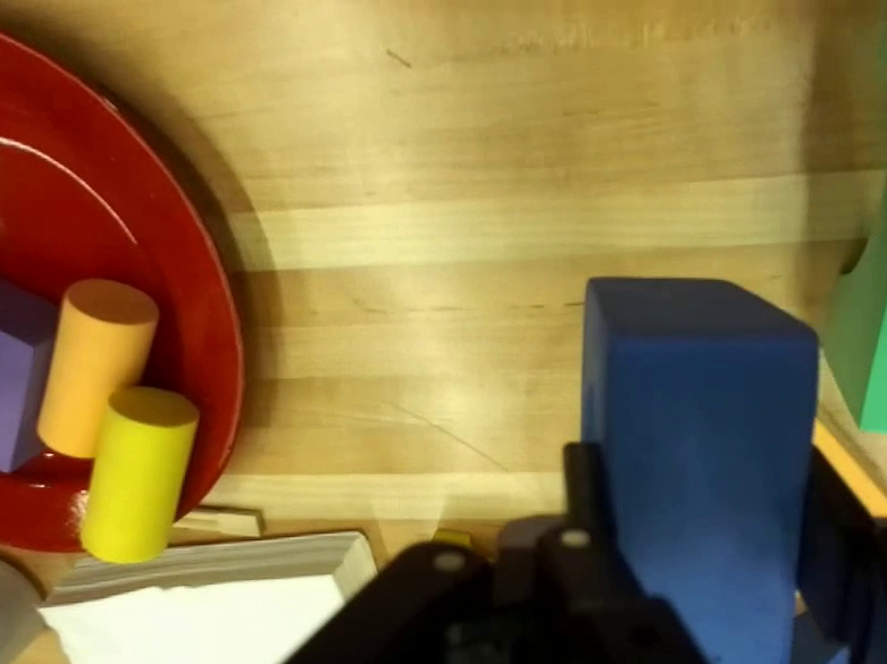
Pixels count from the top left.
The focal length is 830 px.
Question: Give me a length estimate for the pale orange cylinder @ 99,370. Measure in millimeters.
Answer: 82 millimeters.

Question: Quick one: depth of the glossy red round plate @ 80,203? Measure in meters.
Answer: 0.367 meters.

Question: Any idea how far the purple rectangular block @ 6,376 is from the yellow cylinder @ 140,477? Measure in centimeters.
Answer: 7.5 centimeters.

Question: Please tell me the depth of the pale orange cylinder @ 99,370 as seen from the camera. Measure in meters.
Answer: 0.361 meters.

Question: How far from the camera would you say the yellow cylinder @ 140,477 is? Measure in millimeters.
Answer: 364 millimeters.

